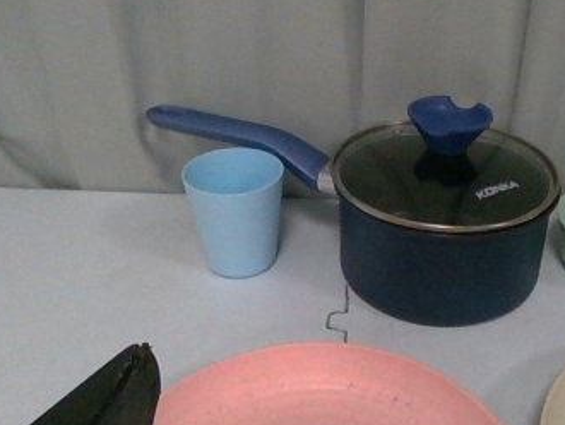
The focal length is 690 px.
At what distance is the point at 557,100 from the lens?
546mm

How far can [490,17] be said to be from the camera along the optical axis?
1.701ft

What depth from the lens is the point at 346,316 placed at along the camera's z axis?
513mm

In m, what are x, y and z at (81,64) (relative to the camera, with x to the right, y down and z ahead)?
(-0.165, -0.123, 0.585)

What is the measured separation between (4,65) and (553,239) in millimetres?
497

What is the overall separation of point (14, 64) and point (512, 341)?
46.8cm

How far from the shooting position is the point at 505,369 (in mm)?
454

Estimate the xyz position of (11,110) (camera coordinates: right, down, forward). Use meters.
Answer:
(-0.240, -0.091, 0.638)

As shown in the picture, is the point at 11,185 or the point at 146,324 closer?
the point at 146,324

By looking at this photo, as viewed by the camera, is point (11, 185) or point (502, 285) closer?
point (502, 285)

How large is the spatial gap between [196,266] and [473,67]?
11.05 inches

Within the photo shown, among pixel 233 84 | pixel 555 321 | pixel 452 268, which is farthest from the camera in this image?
pixel 233 84

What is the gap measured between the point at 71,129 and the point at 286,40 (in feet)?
0.710

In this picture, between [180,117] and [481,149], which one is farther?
[180,117]

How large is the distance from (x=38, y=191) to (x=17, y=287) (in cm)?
15.9

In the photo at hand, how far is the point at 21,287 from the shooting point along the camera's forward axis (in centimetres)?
56.4

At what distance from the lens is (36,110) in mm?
633

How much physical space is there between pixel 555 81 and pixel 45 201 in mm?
479

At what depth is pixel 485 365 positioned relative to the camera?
457mm

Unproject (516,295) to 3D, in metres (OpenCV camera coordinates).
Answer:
(0.173, 0.062, 0.491)

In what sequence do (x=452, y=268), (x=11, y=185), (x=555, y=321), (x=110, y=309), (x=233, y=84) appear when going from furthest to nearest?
(x=11, y=185), (x=233, y=84), (x=110, y=309), (x=555, y=321), (x=452, y=268)

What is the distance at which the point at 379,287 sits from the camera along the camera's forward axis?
49.9 cm

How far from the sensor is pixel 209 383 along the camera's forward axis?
1.397 ft
